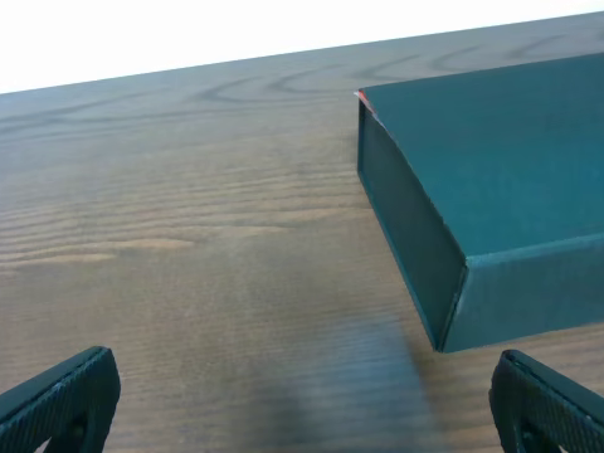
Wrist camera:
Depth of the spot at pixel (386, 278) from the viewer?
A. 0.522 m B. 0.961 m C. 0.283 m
C
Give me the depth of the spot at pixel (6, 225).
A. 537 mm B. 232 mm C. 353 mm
C
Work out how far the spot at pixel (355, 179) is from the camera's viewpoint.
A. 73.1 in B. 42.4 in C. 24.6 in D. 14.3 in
D
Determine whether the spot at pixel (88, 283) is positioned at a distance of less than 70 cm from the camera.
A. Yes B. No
A
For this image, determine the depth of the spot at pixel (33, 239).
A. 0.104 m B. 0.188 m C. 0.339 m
C
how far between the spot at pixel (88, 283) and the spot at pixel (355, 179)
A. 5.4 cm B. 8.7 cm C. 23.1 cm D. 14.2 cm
C
